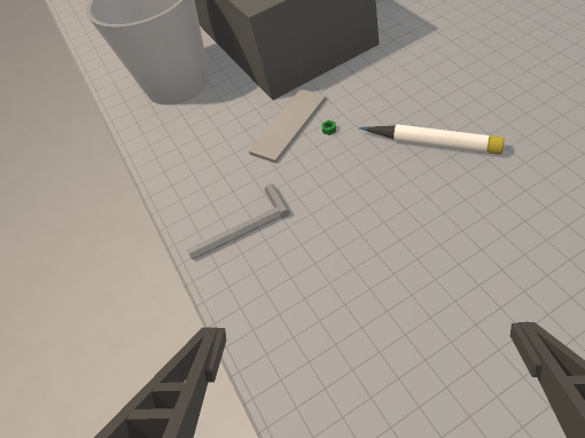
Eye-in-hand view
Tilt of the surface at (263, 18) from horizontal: 89°
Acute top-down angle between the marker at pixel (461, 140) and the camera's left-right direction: 21°
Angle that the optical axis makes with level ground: 51°
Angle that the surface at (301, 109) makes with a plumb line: 90°
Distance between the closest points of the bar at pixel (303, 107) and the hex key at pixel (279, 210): 23 mm
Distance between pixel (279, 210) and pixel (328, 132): 76 mm
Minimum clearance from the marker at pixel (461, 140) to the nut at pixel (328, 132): 17 mm
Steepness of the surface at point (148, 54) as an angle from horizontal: 82°
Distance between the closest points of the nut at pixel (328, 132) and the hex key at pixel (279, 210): 57 mm
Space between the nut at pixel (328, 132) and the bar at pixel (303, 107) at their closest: 13 mm
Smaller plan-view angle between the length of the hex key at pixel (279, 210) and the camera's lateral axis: 24°
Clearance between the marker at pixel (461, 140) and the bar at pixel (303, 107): 41 mm
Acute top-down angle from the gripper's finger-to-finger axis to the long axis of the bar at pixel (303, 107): 60°
